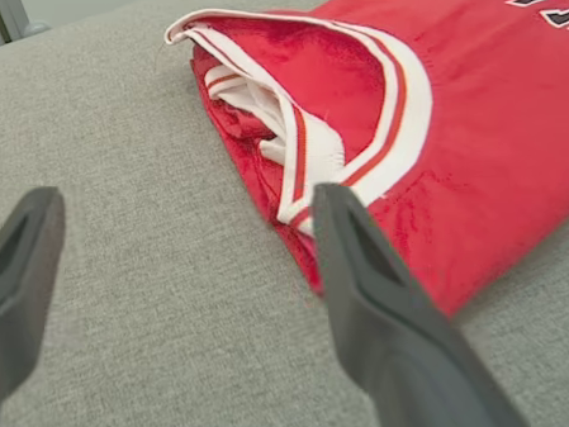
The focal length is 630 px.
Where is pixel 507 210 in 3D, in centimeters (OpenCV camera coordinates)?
(6.8, -0.2, 21.2)

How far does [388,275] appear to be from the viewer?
92mm

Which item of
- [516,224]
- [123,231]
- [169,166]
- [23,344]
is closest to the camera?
[23,344]

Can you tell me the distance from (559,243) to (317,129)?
0.294 ft

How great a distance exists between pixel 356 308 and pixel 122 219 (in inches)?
7.31

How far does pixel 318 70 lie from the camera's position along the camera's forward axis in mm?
280

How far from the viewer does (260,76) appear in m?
0.28

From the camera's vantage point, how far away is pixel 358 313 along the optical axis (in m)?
0.09

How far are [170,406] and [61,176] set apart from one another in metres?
0.13

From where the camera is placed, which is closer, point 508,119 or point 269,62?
point 508,119

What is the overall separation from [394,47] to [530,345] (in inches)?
5.03

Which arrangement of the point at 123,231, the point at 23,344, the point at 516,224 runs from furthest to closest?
the point at 123,231 → the point at 516,224 → the point at 23,344

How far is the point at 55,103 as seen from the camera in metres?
0.33

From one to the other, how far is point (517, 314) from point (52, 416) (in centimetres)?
15.1

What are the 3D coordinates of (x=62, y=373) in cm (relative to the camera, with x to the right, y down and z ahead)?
(-7.5, 5.5, 20.8)

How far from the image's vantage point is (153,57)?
35.8 cm

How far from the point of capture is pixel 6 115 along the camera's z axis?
1.077ft

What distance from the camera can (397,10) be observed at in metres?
0.30

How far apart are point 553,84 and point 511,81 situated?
0.01 meters

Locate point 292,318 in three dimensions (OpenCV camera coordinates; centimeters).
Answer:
(0.2, 3.5, 21.9)

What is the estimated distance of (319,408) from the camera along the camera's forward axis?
0.649 ft

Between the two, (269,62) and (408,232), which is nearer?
(408,232)

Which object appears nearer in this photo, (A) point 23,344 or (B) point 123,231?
(A) point 23,344
